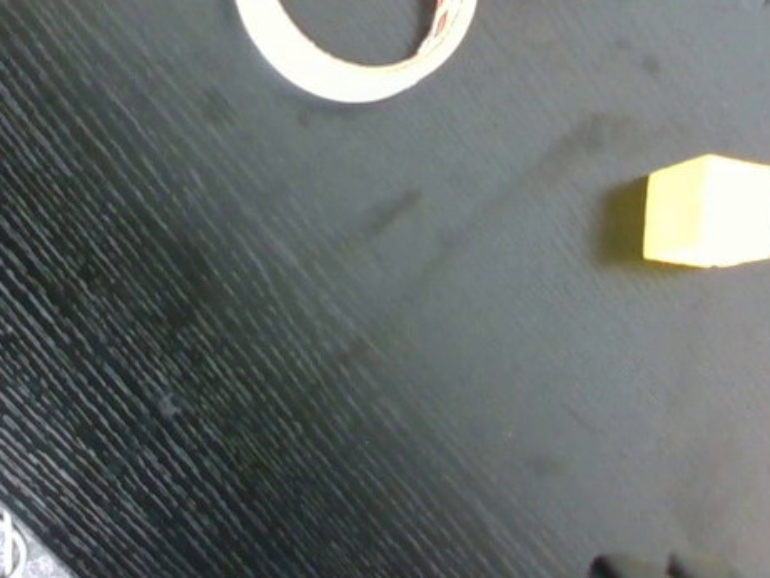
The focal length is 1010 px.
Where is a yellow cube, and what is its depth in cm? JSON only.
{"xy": [714, 204], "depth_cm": 40.9}
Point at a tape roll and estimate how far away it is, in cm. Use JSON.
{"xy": [316, 70], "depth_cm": 38.4}
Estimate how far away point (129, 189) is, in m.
0.370
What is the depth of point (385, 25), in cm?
40.9
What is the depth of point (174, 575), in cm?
37.0
